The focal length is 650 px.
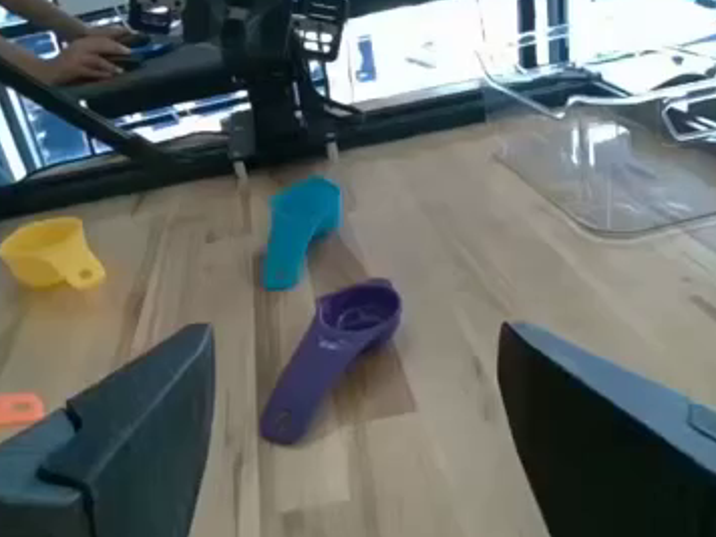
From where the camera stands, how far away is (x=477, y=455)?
1.068 feet

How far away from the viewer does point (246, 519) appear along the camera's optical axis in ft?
1.009

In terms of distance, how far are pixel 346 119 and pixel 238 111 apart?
0.143m

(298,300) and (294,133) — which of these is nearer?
(298,300)

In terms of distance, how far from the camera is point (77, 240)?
0.521m

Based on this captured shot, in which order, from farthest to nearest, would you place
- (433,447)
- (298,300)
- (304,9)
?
1. (304,9)
2. (298,300)
3. (433,447)

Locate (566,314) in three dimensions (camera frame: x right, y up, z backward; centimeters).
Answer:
(12.7, -2.8, -41.5)

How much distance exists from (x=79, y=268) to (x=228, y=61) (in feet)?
1.026

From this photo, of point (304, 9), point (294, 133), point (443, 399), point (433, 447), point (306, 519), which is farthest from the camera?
point (294, 133)

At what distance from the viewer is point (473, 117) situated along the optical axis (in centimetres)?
77.9

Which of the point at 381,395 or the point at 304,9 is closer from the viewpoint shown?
the point at 381,395

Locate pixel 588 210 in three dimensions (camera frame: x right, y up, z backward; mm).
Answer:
(180, 47, -529)

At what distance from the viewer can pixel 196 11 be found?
1.690 feet

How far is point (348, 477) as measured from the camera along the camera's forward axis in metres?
0.322

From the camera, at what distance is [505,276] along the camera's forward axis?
462 mm

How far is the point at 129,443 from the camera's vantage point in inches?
2.55

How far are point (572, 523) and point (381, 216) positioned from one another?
1.624 feet

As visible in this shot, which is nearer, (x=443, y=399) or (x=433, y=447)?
(x=433, y=447)

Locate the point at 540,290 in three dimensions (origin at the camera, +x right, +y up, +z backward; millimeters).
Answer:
(118, -14, -441)

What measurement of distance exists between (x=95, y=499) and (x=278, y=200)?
52.7 centimetres

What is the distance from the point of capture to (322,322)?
40.4 cm

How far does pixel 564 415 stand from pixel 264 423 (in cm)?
28.8

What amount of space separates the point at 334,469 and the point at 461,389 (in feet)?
0.281
